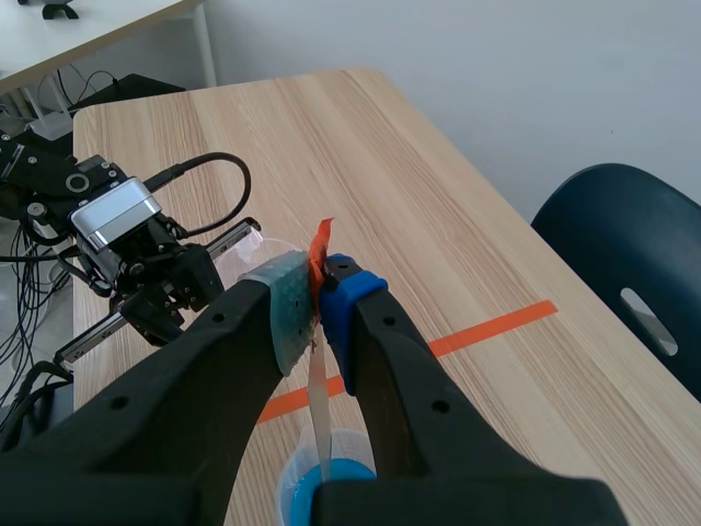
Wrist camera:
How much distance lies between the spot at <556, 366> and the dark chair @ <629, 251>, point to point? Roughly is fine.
I'd say 23 cm.
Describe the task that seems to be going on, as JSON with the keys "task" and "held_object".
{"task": "holding a thin tool over a clear container with something blue in it", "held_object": "thin, pale, flat tool with an orange end"}
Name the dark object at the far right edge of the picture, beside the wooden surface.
A chair
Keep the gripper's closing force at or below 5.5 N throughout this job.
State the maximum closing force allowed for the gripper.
5.5 N
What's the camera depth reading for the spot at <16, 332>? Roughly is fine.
Looks like 130 cm.
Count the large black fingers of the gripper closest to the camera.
Two
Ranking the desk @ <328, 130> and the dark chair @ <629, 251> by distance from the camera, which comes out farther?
I think the desk.
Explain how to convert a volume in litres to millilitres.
Multiply the number of litres by 1,000 to get millilitres.
